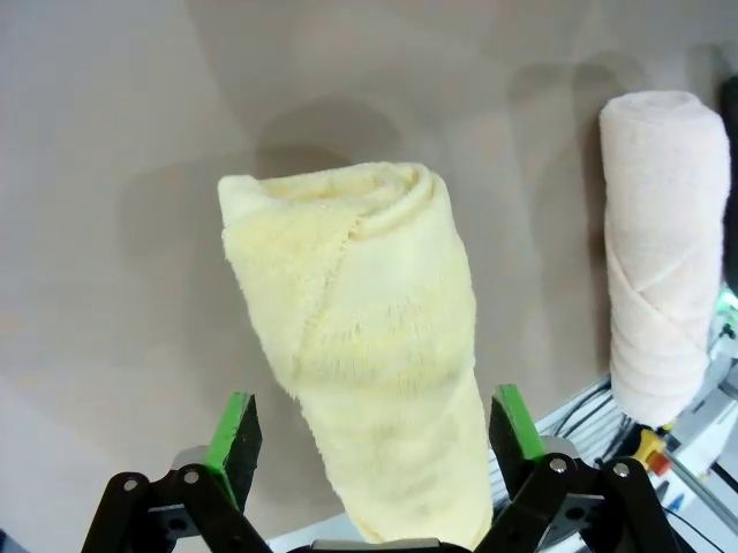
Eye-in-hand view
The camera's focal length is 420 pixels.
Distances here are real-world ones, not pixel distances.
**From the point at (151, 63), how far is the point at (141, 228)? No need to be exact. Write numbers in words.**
Seven centimetres

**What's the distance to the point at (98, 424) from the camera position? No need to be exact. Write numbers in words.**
Eighteen centimetres

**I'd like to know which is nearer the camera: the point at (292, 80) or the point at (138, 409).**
The point at (292, 80)

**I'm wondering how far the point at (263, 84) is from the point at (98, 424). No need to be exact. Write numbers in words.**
Nineteen centimetres

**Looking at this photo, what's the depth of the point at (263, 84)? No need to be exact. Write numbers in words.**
Fifteen centimetres

